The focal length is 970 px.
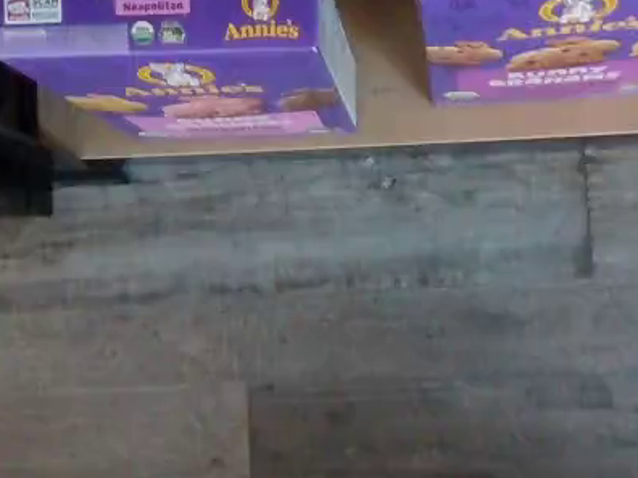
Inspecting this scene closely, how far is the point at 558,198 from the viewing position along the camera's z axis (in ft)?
2.145

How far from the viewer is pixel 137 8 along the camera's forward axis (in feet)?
1.379

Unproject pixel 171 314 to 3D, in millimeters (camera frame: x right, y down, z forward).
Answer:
(-103, 53, 684)

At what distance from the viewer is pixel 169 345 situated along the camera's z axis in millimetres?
681

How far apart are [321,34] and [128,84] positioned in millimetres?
101

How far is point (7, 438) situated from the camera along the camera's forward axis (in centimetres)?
69.1

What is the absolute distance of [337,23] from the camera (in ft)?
1.625

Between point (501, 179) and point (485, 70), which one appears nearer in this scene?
point (485, 70)

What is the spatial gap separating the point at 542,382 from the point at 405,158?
0.589 ft

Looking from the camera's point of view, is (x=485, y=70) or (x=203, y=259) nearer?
(x=485, y=70)

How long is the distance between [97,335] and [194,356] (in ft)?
0.231

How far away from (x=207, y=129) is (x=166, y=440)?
23.1 centimetres

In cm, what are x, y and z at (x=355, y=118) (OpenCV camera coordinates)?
(2.2, -7.4, 59.5)

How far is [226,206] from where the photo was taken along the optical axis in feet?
2.258

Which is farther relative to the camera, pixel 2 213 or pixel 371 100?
pixel 2 213

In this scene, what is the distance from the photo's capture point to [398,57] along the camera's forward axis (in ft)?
1.992

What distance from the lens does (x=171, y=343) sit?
681 mm

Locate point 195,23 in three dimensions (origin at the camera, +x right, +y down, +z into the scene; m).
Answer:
(-0.051, -0.091, 0.418)

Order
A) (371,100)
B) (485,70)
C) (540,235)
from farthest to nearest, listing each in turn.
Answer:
(540,235) > (371,100) > (485,70)

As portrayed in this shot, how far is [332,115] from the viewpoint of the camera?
548 mm

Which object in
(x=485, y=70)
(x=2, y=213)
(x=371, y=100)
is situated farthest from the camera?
(x=2, y=213)

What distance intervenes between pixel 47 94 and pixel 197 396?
0.222 metres

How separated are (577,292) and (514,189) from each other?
0.269ft
